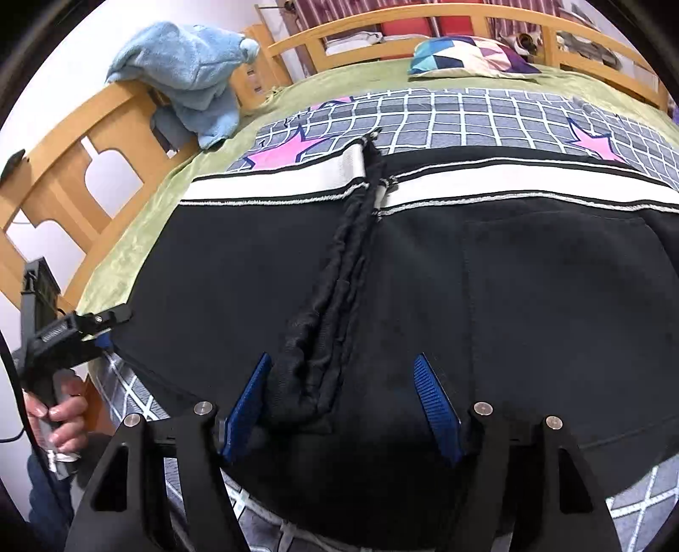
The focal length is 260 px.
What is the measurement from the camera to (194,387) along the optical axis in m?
0.146

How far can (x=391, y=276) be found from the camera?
0.504 ft

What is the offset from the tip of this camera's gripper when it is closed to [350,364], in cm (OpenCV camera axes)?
(0.2, 0.1, 0.0)

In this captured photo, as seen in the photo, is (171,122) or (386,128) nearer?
(386,128)

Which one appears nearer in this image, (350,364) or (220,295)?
(350,364)

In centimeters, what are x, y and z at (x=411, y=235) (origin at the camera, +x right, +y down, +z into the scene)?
(4.4, -3.6, 16.8)

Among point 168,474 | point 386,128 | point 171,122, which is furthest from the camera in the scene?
point 171,122

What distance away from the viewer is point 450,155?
190 mm

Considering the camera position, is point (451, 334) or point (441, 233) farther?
point (441, 233)

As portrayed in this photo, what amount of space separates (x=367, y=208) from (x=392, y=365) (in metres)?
0.106

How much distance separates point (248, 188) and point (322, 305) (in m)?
0.187

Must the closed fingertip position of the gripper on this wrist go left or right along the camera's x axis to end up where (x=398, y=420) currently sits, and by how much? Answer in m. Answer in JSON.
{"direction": "right", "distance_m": 0.024}

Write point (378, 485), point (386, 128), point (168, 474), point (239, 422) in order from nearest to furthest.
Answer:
point (239, 422), point (378, 485), point (168, 474), point (386, 128)

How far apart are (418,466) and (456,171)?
201 mm

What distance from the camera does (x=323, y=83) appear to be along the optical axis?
27.34 inches

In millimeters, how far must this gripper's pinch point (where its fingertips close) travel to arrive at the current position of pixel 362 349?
11

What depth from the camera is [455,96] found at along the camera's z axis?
0.951ft

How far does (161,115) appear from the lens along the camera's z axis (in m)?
0.507

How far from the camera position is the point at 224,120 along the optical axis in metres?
0.573

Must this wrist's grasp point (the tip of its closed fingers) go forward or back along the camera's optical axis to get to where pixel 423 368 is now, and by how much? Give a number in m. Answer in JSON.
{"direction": "back", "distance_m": 0.028}

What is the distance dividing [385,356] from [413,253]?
0.222 feet

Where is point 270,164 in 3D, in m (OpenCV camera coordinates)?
(-0.110, -0.187, 0.349)

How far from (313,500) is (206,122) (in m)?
0.838

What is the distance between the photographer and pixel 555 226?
12.6 centimetres

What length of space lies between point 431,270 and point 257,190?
192 millimetres

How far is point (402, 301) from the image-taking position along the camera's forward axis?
14.3cm

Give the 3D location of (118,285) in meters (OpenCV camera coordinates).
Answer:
(-0.374, -0.006, 0.314)
